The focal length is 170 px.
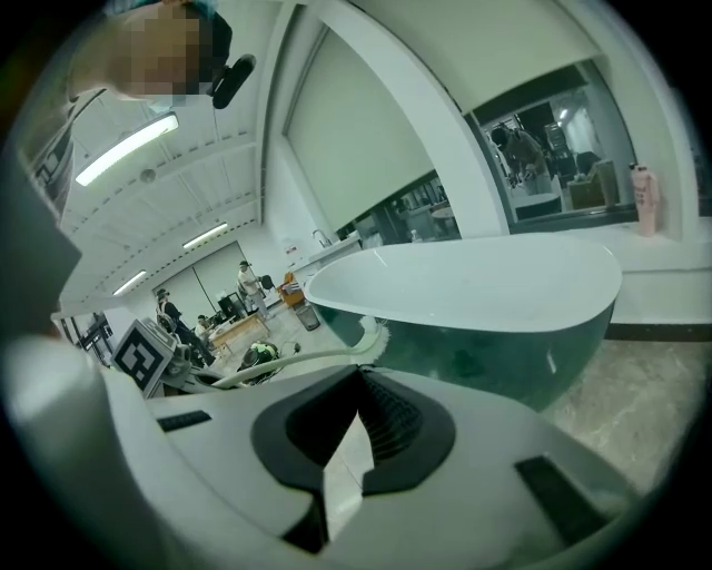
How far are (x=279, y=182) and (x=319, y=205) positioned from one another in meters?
0.931

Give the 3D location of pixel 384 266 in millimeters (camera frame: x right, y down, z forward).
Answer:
(186, -105, 1123)

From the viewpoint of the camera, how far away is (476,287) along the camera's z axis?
0.724 metres

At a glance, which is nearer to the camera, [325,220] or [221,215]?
[325,220]

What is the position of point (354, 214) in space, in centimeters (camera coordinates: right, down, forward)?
(-2.4, -65.7, 156.2)

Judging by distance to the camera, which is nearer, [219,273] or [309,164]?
[309,164]

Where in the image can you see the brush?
(322,359)

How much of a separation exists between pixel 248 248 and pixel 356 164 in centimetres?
468.0

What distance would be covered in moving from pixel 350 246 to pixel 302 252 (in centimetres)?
175.7

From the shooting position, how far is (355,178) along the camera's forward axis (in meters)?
1.301

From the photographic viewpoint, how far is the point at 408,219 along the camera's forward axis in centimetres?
135.3

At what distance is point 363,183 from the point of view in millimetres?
1264

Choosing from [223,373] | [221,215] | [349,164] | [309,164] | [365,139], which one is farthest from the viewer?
[221,215]

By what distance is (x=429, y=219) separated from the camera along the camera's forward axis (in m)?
1.201

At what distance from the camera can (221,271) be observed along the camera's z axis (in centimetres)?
430.2

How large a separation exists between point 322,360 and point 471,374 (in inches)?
48.37

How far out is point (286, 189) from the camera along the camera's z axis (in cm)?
215.8

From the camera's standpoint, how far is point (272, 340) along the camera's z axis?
7.436 ft

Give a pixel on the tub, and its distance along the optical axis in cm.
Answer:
(478,291), 71.8 cm
